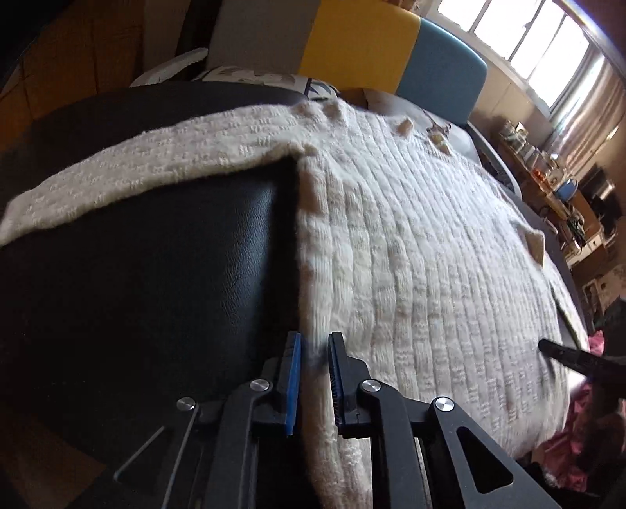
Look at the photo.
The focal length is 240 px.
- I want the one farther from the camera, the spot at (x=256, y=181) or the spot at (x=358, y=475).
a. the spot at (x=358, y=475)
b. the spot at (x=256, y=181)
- b.
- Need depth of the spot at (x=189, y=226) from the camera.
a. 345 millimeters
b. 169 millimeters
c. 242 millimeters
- b.
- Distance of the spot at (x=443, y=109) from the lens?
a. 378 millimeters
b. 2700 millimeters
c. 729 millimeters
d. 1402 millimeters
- c.
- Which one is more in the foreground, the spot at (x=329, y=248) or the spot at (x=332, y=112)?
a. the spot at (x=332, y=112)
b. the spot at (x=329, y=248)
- b.
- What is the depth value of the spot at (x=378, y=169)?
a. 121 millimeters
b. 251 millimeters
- b.
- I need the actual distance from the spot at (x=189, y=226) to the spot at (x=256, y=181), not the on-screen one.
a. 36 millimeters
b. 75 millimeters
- b.
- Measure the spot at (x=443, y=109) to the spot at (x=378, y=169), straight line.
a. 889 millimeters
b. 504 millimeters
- a.
